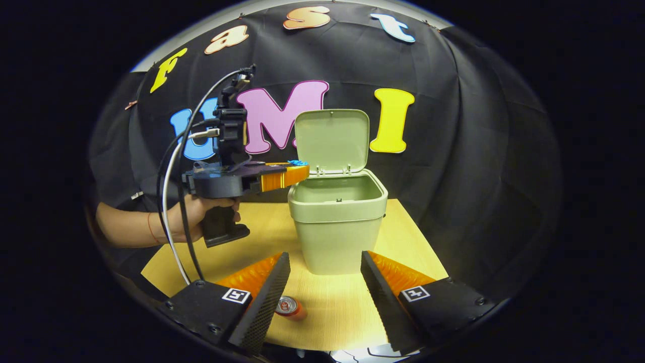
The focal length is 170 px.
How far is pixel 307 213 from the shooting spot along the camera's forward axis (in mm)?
300

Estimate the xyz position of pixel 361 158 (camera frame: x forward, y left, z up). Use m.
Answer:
(0.451, -0.110, 0.097)

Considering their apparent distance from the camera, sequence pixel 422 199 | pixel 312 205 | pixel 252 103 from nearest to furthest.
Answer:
pixel 312 205 < pixel 252 103 < pixel 422 199

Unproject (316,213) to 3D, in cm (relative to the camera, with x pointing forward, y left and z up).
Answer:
(30.0, 1.2, -5.2)

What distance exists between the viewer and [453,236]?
0.544 meters

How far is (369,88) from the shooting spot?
0.476 meters

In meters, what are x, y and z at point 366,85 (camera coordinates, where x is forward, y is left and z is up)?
(0.470, -0.159, 0.425)

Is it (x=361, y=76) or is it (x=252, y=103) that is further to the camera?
(x=252, y=103)

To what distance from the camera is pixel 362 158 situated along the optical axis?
0.451 m

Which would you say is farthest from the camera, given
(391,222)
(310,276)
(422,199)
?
(422,199)

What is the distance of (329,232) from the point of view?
0.324m

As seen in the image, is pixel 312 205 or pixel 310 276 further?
pixel 310 276

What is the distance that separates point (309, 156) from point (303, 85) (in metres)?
0.321

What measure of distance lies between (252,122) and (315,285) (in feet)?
2.237

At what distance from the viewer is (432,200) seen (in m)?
0.721

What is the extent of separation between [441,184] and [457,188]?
0.116m

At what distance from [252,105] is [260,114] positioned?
0.196ft

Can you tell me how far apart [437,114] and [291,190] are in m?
0.681

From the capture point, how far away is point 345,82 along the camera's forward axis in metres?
0.469

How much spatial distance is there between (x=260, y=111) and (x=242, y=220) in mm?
563

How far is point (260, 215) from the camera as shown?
2.484 feet

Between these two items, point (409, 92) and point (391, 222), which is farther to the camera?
point (391, 222)

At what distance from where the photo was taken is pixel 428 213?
0.752m
